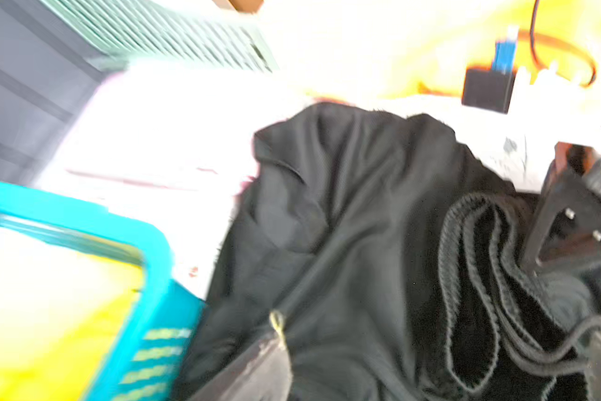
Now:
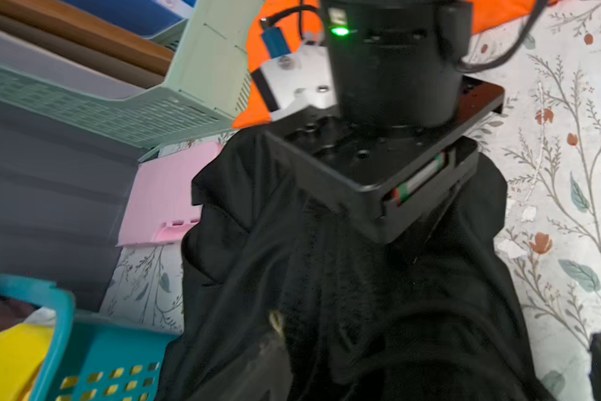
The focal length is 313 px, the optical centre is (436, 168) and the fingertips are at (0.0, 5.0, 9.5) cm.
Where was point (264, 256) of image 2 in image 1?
[356, 238]
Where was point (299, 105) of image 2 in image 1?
[519, 116]
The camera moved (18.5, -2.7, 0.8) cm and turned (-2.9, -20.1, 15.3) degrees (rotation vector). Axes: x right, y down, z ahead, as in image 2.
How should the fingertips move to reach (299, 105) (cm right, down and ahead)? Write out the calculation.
Same point in image 1: (519, 116)
Lens distortion: small
Without the rotation = (519, 116) rotated by (2.9, 20.1, -15.3) degrees = (631, 49)
Parallax in x = 631 - 299 = 332 px
Pixels from centre = 631 - 436 = 195 px
Depth = (focal length · move right - pixels from centre · move ahead) / parallax = (313 · 18.5 - 195 · 0.8) / 332 = (5790.5 - 156) / 332 = 5634.5 / 332 = 17.0 cm
Right of the camera ≈ -7.4 cm
Down from the camera ≈ -3.2 cm
Offset = (right, down, depth) - fingertips = (-7.4, -3.2, 17.0) - (0.0, 5.0, 9.5) = (-7.4, -8.2, 7.5) cm
Would the fingertips close on that exact spot? no
